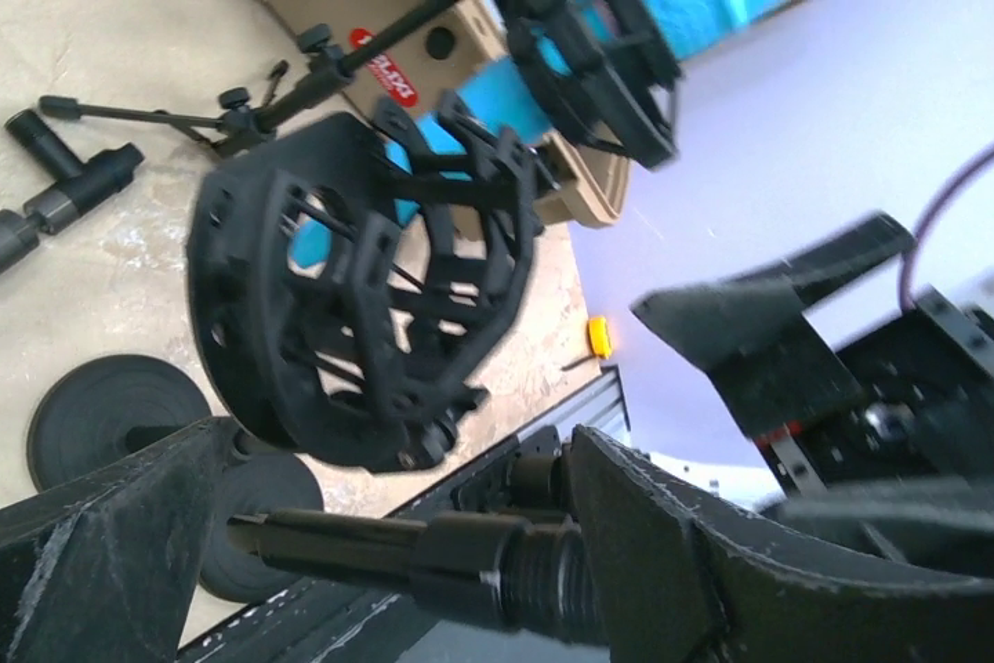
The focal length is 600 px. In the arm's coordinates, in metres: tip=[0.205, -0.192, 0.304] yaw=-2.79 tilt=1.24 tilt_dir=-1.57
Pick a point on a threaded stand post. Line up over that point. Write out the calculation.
Threaded stand post: at (430, 554)
Spot straight below the gripper: (393, 434)
Error right in the picture ≈ 0.089 m
Error up in the picture ≈ -0.040 m
Picture right, in the arm's axes = (cos(yaw), sin(yaw)) = (cos(-2.79), sin(-2.79)) = (-0.939, -0.344)
Picture up, in the arm's axes = (-sin(yaw), cos(yaw)) = (0.344, -0.939)
Move = error right · picture right + error up · picture up = 0.089 · (-0.939, -0.344) + (-0.040) · (0.344, -0.939) = (-0.097, 0.007) m
Goal = tip + move = (0.205, -0.192) + (-0.097, 0.007) = (0.108, -0.185) m
Length of the move = √((-0.097)² + 0.007²) = 0.097 m
Lined up to begin with (within 0.02 m)? 0.097 ≥ 0.02, so no
